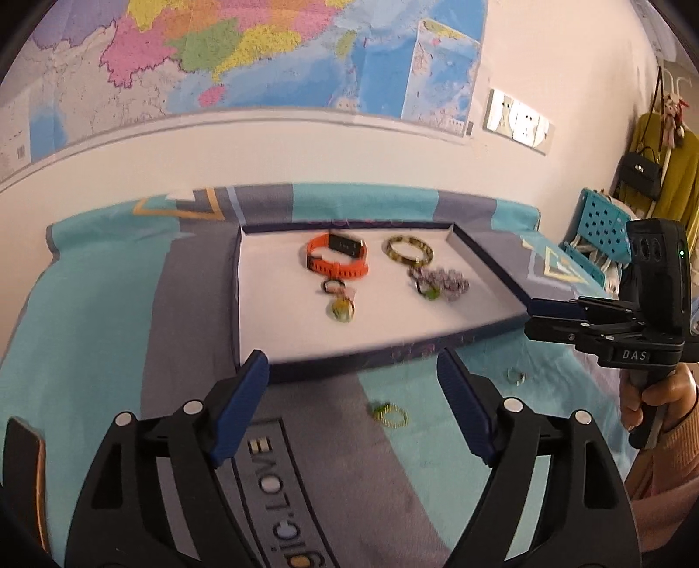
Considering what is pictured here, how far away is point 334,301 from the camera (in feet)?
0.82

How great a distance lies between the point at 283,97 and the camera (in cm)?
28.7

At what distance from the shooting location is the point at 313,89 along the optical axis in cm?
29.2

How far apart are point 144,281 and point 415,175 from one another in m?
0.43

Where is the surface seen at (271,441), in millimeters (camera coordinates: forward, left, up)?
(143, 51, -101)

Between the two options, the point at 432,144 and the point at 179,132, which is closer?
the point at 179,132

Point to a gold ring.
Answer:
(392, 414)

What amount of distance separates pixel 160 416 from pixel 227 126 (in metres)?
0.34

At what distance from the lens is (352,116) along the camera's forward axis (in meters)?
0.33

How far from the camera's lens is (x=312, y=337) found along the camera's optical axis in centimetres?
21.3

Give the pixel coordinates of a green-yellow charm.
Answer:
(340, 309)

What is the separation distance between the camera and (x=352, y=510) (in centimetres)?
11.4

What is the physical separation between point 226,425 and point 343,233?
257 millimetres

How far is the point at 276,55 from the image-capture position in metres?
0.24

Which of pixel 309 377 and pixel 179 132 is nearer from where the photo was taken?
pixel 309 377

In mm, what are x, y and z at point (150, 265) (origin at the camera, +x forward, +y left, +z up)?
(248, 234, 18)

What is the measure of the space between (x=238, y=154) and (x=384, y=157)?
220 millimetres

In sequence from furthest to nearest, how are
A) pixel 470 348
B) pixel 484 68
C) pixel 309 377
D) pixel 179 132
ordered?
pixel 484 68
pixel 179 132
pixel 470 348
pixel 309 377

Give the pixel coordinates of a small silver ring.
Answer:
(516, 376)

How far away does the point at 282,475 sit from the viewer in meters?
0.13
